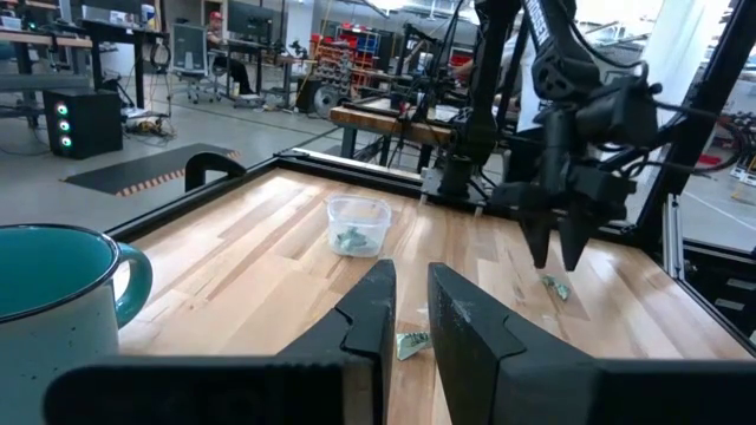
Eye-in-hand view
From the fingertips, the nearer of the teal mug and the container at pixel (x=356, y=243) is the teal mug.
